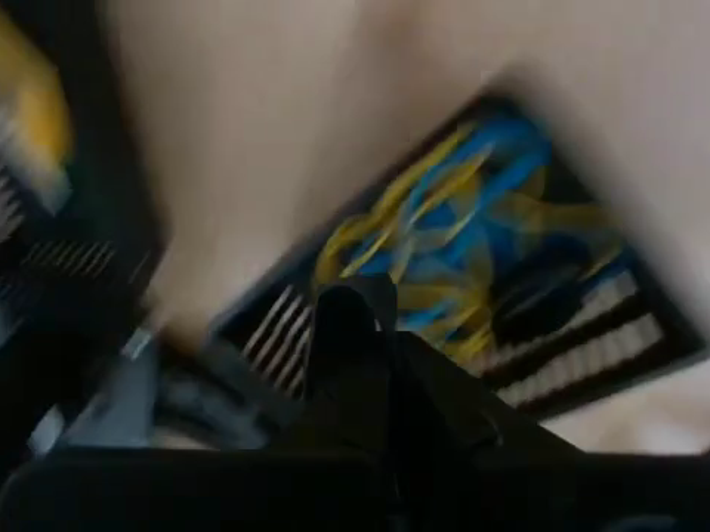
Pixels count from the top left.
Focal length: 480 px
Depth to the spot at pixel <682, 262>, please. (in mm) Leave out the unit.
195

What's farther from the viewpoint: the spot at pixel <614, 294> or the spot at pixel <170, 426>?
spot at pixel <170, 426>

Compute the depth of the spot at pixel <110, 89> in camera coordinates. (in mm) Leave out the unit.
186

